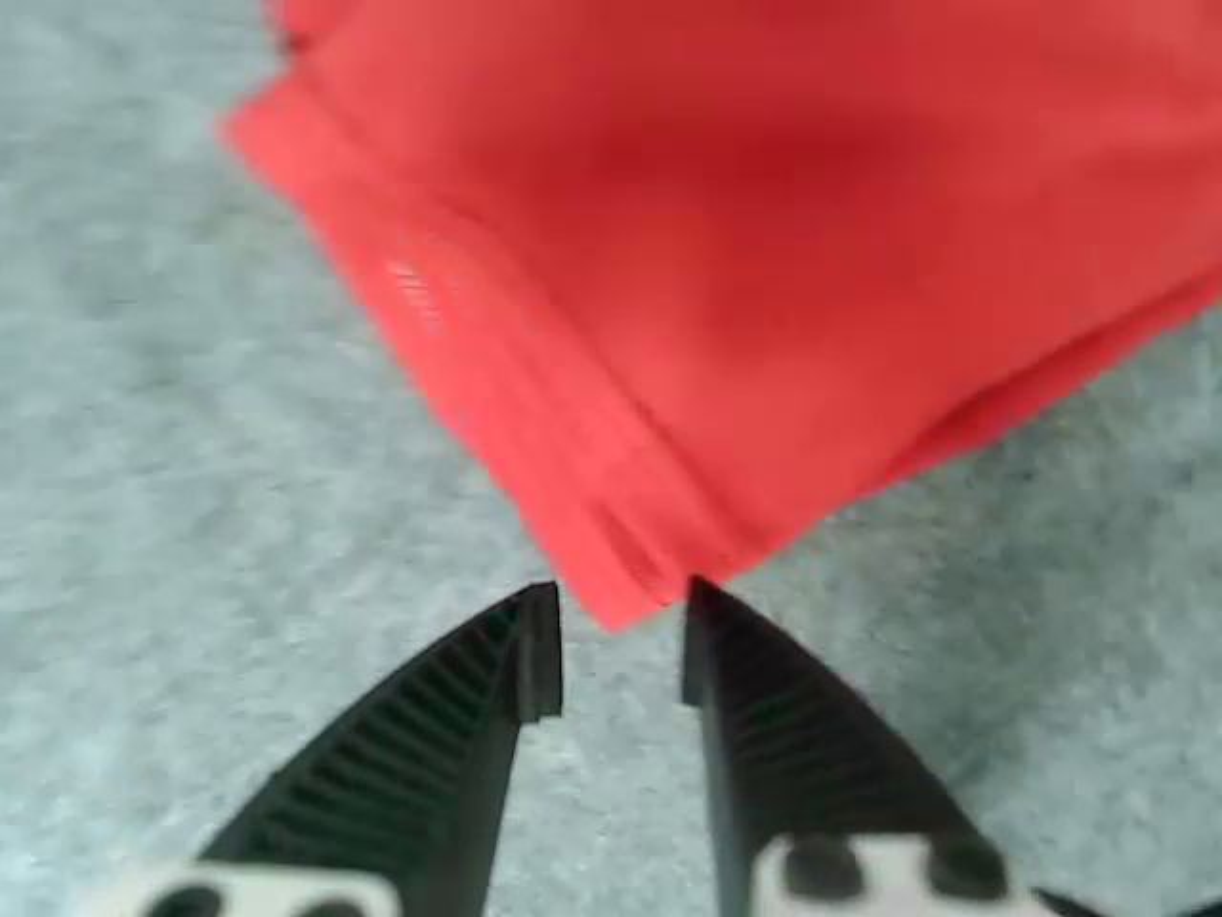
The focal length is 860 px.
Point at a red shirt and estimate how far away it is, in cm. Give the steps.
Position in the image: (764, 268)
Endpoints: (371, 315), (1194, 315)
Span in the image = 1194 - 371 = 823 px
Physical span ≈ 17.9 cm
Distance = focal length * physical span / span in the image = 860 * 17.9 / 823 = 18.7 cm
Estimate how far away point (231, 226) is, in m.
0.19
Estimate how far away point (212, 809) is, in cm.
23.6
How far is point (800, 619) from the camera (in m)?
0.21
